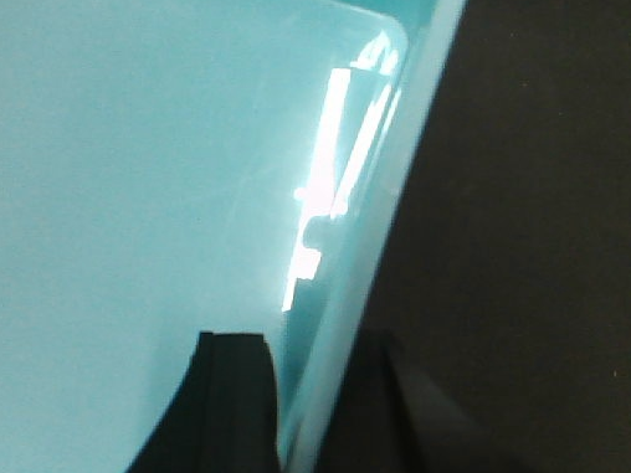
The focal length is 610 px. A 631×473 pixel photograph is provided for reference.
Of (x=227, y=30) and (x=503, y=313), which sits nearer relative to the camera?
(x=227, y=30)

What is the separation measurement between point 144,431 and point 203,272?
0.162 feet

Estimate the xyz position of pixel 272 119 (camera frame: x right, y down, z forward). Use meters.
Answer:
(-0.014, -0.038, 0.195)

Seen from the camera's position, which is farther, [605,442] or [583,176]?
[583,176]

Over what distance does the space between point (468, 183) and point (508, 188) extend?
3.3 centimetres

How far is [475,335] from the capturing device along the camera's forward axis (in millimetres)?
506

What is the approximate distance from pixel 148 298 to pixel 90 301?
0.062 feet

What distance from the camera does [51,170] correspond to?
195 mm

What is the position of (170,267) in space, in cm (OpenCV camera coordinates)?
(-4.5, 1.0, 18.8)

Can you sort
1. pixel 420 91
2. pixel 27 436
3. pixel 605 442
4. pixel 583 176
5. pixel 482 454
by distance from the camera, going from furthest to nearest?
pixel 583 176
pixel 605 442
pixel 27 436
pixel 420 91
pixel 482 454

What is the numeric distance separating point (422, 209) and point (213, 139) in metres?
0.369

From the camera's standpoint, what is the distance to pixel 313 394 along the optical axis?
0.298 feet

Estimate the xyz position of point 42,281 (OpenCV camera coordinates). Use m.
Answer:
(-0.085, 0.014, 0.190)

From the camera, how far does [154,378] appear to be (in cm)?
18.5

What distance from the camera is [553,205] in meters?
0.521

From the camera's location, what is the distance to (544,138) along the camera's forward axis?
0.547 m

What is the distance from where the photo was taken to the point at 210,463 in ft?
0.245

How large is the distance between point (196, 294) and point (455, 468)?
4.94 inches

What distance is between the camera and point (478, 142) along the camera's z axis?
0.566 metres

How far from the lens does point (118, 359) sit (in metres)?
0.185

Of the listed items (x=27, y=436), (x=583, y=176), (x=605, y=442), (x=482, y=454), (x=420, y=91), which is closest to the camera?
(x=482, y=454)

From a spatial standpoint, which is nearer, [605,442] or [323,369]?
[323,369]
